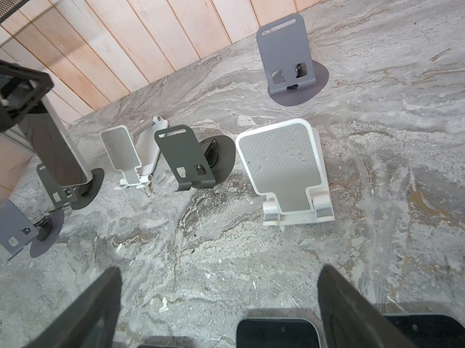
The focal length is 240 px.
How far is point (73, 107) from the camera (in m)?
0.668
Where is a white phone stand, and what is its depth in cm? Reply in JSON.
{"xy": [279, 149], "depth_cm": 20.6}
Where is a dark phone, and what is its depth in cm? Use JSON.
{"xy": [269, 338], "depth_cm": 19.6}
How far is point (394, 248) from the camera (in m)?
0.197
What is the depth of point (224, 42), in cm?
50.4
